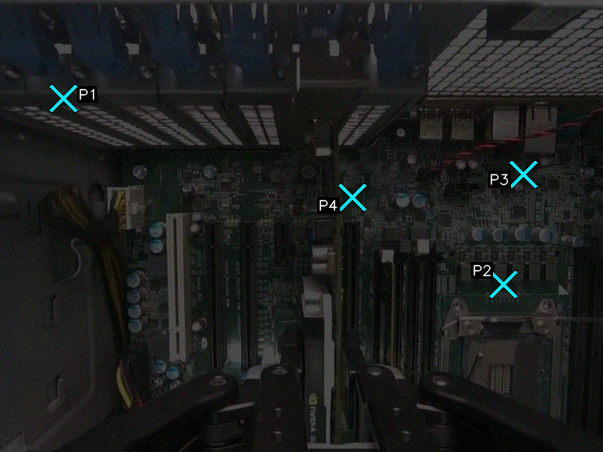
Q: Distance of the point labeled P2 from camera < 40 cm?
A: yes
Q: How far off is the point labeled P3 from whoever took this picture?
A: 22.4 cm.
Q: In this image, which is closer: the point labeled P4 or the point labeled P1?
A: The point labeled P1, it seems.
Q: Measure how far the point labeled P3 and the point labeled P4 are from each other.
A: Straight line: 10.6 cm.
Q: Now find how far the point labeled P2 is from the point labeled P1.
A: Close to 24.2 cm.
